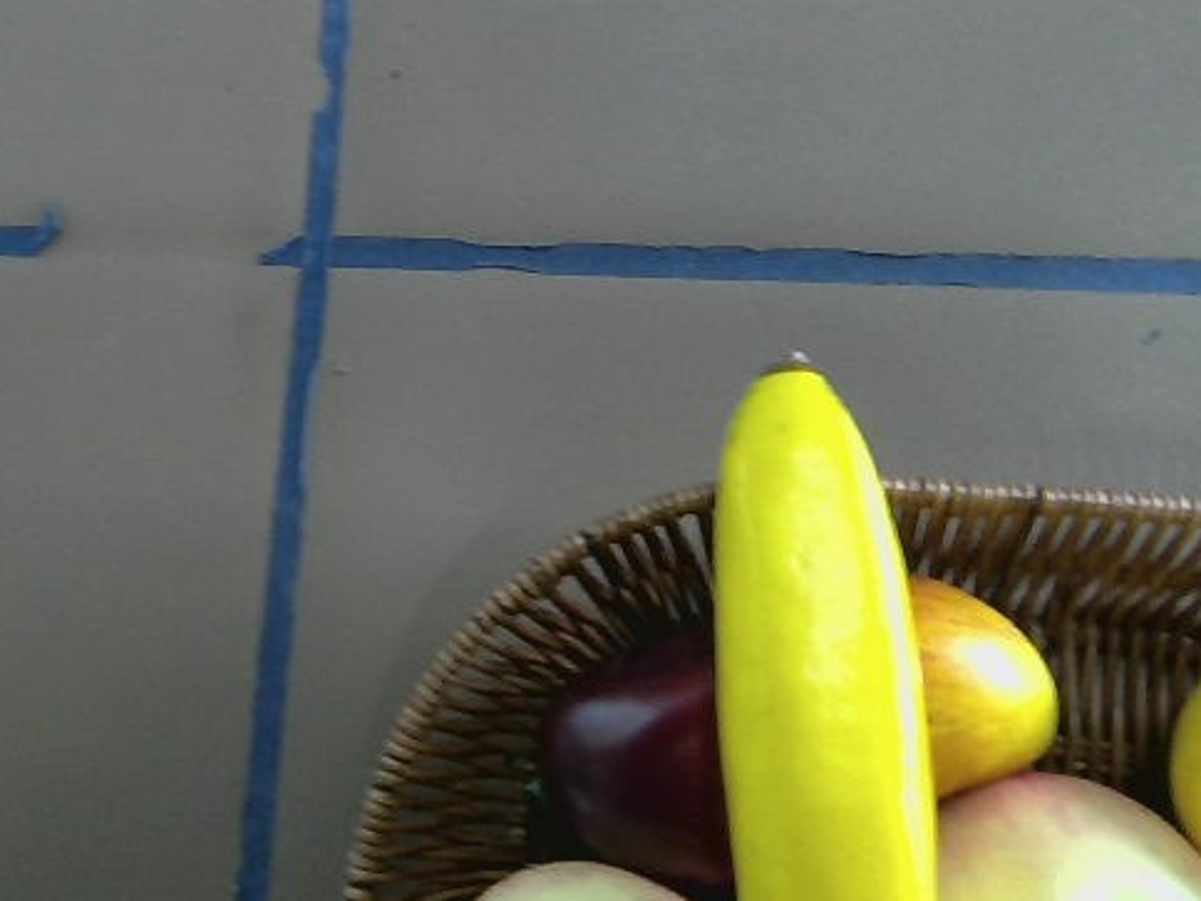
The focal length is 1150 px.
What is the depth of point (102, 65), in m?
0.379
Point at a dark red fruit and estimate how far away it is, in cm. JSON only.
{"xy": [629, 760], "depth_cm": 27.0}
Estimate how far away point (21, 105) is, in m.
0.381
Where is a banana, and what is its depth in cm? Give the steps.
Pixel: (817, 656)
Endpoints: (718, 663), (913, 642)
Size in pixels = sqrt((913 - 718)^2 + (663 - 642)^2) = 196 px
True size ≈ 3.9 cm
Distance = focal length * true size / size in pixels = 1150 * 3.9 / 196 = 22.9 cm
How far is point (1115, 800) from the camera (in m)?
0.263
